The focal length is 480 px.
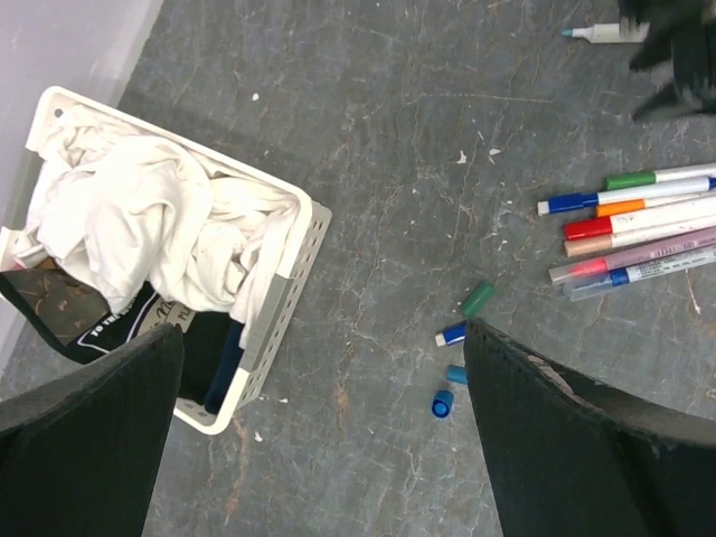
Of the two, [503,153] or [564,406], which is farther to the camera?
[503,153]

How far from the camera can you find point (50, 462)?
0.244ft

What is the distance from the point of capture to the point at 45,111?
418mm

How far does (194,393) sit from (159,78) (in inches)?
12.58

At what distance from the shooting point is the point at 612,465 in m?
0.07

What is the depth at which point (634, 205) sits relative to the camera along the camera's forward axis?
35.5 centimetres

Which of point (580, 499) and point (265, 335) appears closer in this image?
point (580, 499)

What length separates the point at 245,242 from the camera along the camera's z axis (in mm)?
366

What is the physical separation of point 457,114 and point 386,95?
63 millimetres

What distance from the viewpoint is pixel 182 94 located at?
1.563 ft

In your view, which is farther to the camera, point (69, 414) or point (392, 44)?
point (392, 44)

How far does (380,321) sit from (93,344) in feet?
0.80

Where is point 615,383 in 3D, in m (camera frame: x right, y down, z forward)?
(0.192, 0.086, 0.371)

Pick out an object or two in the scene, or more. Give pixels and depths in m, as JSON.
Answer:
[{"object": "white slotted basket", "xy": [292, 280], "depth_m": 0.362}, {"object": "capped pens", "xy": [663, 219], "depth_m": 0.347}]

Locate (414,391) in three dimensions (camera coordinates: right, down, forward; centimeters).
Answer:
(4.7, 10.4, 41.4)

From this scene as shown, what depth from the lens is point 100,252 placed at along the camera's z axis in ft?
1.11

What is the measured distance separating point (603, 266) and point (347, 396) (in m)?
0.23

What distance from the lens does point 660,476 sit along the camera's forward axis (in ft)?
0.21
